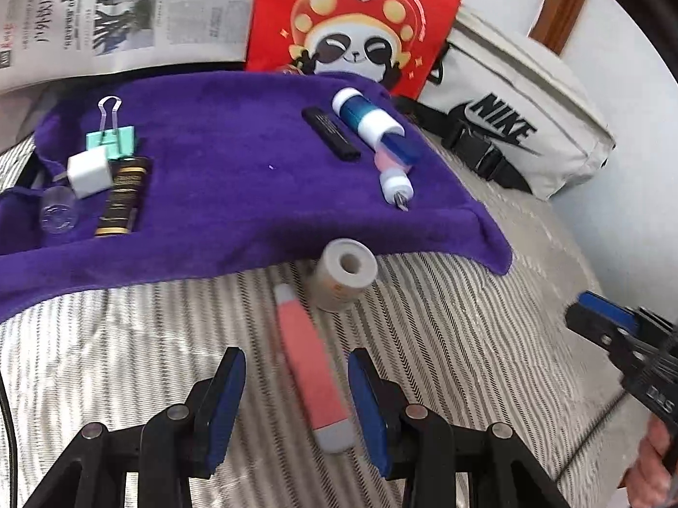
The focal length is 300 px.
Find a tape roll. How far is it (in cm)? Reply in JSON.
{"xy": [342, 278], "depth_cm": 14.0}
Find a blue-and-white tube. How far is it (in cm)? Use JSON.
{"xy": [367, 118], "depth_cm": 23.4}
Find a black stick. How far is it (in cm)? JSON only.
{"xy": [330, 133], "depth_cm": 23.7}
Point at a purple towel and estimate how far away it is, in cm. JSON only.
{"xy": [224, 176], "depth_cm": 19.8}
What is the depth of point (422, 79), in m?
0.295
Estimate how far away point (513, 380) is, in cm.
16.1
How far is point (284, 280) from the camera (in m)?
0.168
